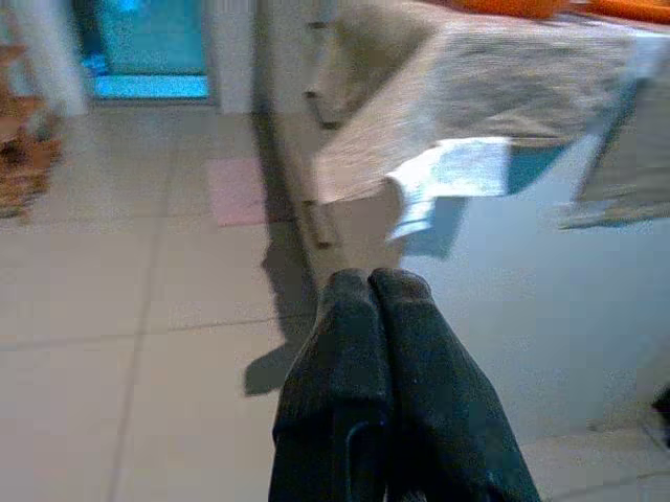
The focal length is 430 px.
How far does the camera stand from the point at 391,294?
8.2cm

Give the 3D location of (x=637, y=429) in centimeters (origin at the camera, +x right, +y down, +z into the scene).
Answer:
(65.1, 39.0, 93.2)

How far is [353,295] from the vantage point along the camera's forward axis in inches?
3.13

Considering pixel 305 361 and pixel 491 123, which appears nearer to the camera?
pixel 305 361

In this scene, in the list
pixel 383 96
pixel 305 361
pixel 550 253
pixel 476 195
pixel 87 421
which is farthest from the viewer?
pixel 87 421

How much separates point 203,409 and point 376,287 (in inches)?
36.48

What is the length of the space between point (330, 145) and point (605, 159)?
358 mm

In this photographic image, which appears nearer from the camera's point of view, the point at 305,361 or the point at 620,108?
the point at 305,361

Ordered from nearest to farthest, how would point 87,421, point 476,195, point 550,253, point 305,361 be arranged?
1. point 305,361
2. point 476,195
3. point 550,253
4. point 87,421

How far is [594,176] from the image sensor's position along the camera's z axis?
0.517 meters

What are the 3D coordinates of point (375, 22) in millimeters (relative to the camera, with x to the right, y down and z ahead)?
(37, -234, 435)

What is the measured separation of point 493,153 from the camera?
16.78 inches

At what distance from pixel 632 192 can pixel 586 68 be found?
235 mm

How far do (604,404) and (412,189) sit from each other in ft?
3.009

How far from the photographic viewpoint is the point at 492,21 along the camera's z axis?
14.75 inches

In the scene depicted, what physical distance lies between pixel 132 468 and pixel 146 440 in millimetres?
52

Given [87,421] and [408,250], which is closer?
[408,250]

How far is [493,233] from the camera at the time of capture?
1.786 feet

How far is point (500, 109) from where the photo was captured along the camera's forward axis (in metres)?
0.403

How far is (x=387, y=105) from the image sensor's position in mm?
362

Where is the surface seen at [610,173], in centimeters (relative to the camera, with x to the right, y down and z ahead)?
(33.3, -9.6, 52.2)

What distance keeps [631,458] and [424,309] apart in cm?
108.2

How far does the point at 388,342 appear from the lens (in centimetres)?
7.1
